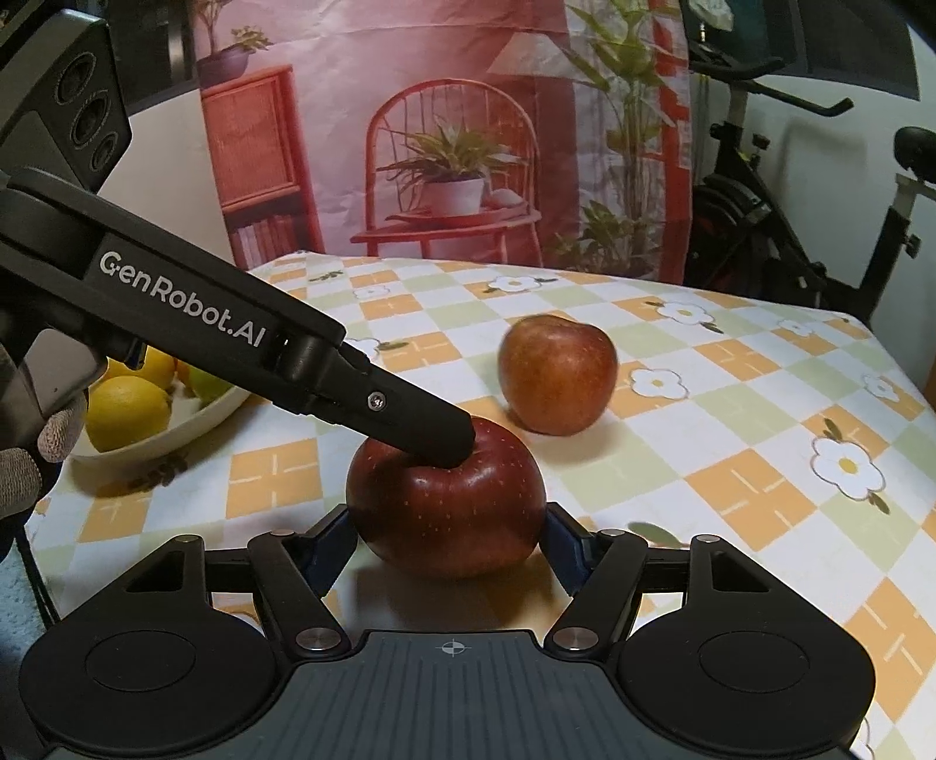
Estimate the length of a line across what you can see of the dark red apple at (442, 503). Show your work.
Real span ≈ 5.8 cm
Edges: (354, 521), (543, 483)
Span in pixels = √((543 - 354)² + (521 - 483)²) = 193 px
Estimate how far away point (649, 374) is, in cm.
27.3
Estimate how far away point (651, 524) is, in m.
0.17
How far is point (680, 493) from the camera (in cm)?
18.4
